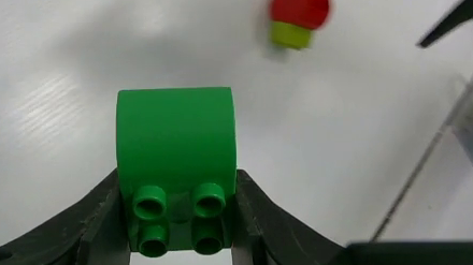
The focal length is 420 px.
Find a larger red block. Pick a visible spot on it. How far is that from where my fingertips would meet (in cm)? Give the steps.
Where the fingertips would meet: at (181, 178), depth ≈ 14.9 cm
Larger red block: at (300, 6), depth ≈ 40.9 cm
Forward = object depth - fingertip depth = 40.9 - 14.9 = 26.0 cm
Right of the fingertips ≈ 10.4 cm
Down from the fingertips ≈ -13.5 cm
Distance = sqrt(forward^2 + right^2 + down^2) = sqrt(26.0^2 + 10.4^2 + (-13.5)^2) = 31.1 cm
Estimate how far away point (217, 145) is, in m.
0.119
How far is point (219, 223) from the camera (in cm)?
12.9
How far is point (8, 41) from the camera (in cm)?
32.1
